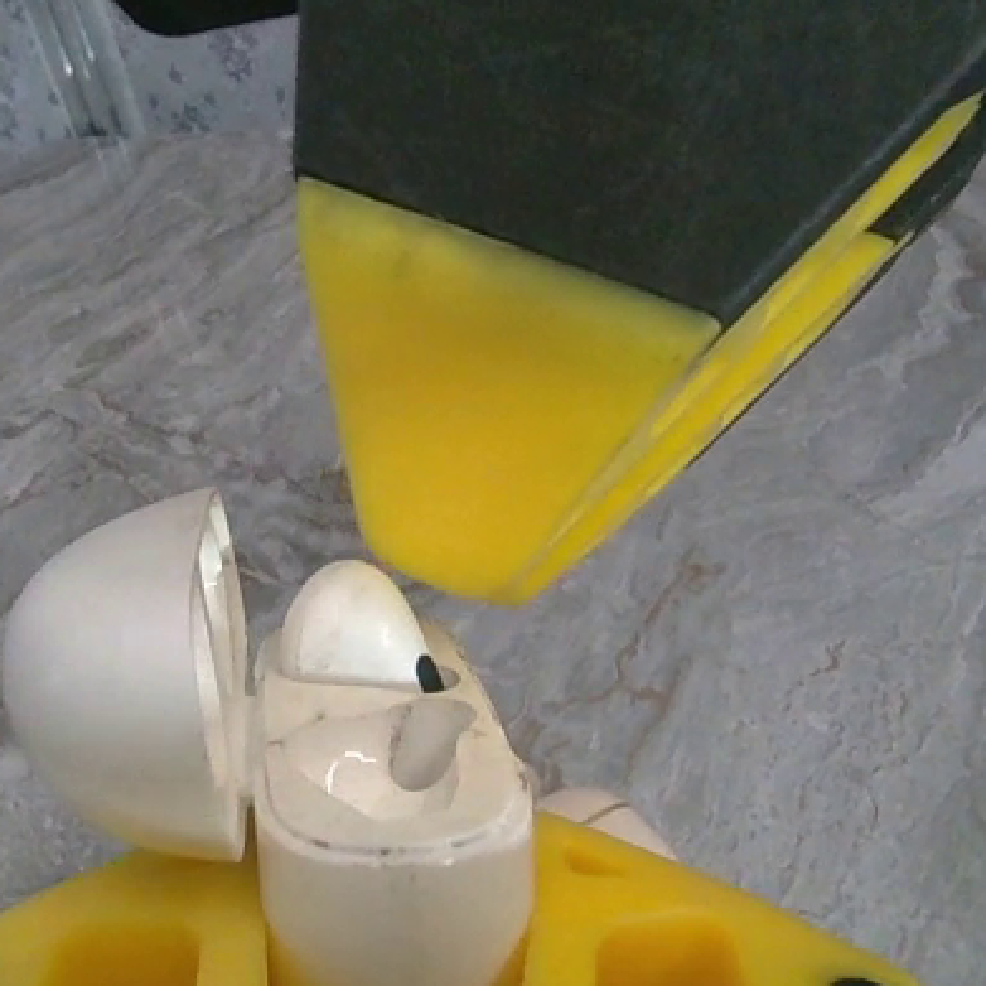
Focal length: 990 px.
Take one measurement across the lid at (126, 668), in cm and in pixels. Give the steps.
Actual size ≈ 2.5 cm
Edges: (126, 515), (126, 838)
Size in pixels = 838 - 515 = 323 px
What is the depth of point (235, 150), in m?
0.656
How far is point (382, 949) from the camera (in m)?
0.064
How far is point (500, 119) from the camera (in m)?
0.071
